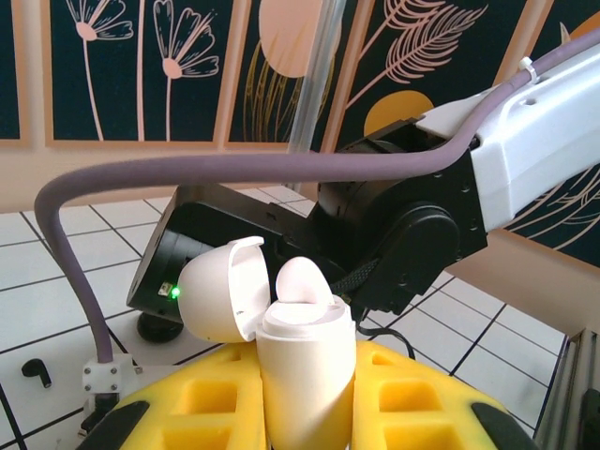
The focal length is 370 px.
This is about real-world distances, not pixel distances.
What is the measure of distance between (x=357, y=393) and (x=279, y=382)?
15 mm

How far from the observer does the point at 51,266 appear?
471 mm

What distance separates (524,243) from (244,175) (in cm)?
76.8

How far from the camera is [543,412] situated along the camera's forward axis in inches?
17.34

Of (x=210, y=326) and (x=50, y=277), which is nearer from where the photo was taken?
(x=210, y=326)

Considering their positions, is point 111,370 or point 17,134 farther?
point 17,134

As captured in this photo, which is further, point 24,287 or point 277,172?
point 24,287

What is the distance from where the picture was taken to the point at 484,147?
16.5cm

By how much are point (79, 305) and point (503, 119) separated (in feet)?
1.47

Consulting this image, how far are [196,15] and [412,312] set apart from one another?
0.63 metres

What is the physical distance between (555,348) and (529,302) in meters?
0.15

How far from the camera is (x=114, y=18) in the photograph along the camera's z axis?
1.867 feet

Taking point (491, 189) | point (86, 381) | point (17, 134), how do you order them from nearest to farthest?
point (491, 189) < point (86, 381) < point (17, 134)

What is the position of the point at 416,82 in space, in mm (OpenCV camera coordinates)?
(256, -313, 795)

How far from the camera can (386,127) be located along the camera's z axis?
0.21m

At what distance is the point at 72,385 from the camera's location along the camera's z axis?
1.078ft

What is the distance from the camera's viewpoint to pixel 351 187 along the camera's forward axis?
7.29 inches

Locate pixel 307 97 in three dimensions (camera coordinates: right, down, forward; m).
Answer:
(0.023, -0.334, 0.952)

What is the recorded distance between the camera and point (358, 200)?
0.17 m

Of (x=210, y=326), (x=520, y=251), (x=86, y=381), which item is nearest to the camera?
(x=210, y=326)

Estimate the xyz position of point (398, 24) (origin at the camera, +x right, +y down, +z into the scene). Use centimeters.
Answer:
(21.8, -43.9, 79.7)

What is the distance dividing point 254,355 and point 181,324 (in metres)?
0.37

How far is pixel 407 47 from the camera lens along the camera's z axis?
0.80 m
